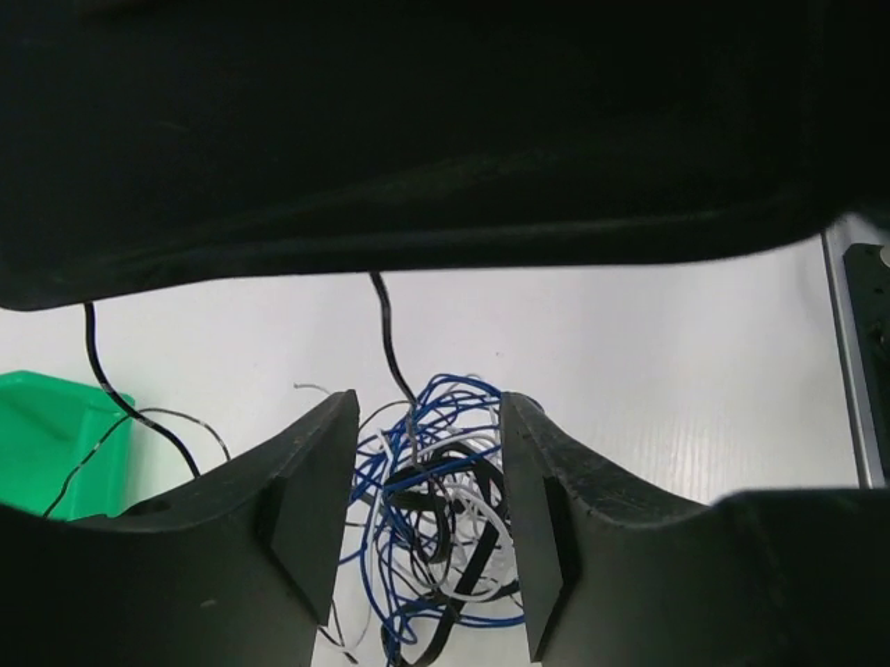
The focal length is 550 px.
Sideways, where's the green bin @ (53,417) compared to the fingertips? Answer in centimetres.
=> left 26 centimetres
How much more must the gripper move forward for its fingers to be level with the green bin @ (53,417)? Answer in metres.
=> around 0.10 metres
